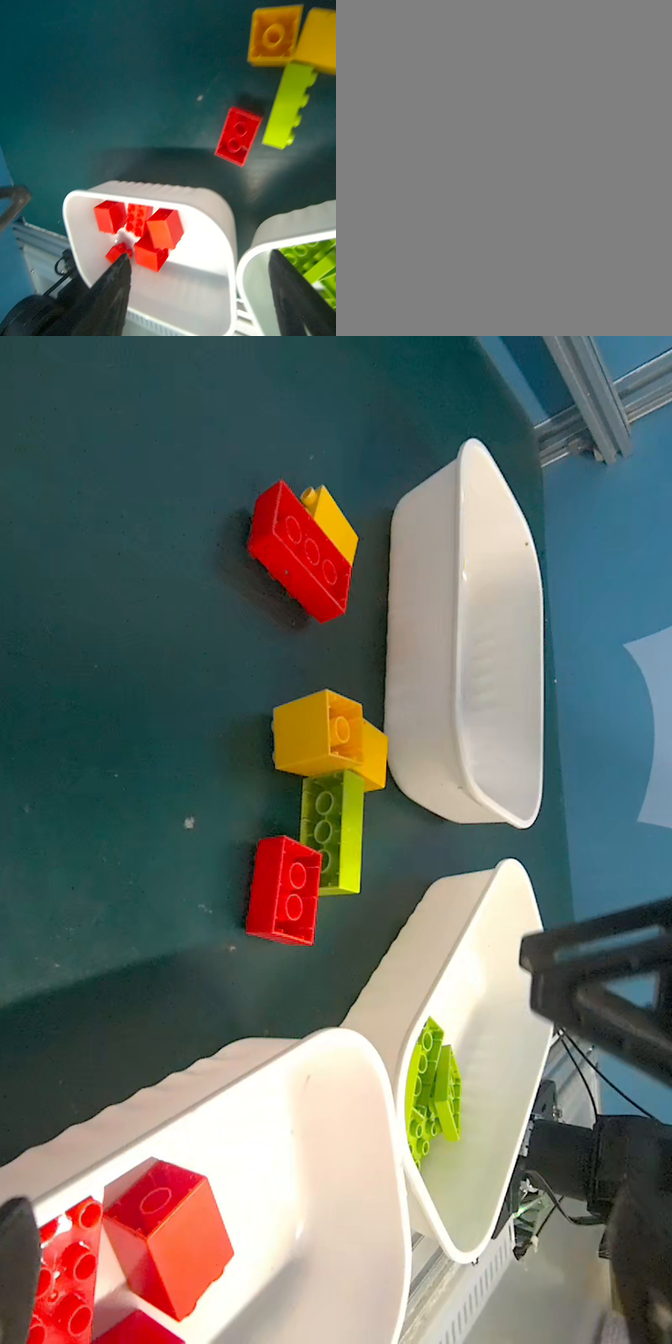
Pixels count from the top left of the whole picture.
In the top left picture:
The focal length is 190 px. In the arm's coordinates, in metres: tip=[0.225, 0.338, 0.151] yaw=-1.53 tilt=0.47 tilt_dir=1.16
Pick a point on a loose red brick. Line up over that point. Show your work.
Loose red brick: at (238, 136)
Going straight down, the gripper lands at: (243, 170)
Gap right in the picture: about -0.003 m
Gap up in the picture: about 0.040 m
Picture right, in the arm's axes = (cos(yaw), sin(yaw)) = (cos(-1.53), sin(-1.53)) = (0.041, -0.999)
Picture up, in the arm's axes = (-sin(yaw), cos(yaw)) = (0.999, 0.041)
Move = gap right * picture right + gap up * picture up = -0.003 * (0.041, -0.999) + 0.040 * (0.999, 0.041) = (0.040, 0.005) m
New position = tip + move = (0.225, 0.338) + (0.040, 0.005) = (0.265, 0.343) m
Distance to move = sqrt(0.040^2 + 0.005^2) = 0.040 m
Already lined up (within 0.02 m)? 0.040 >= 0.02, so no
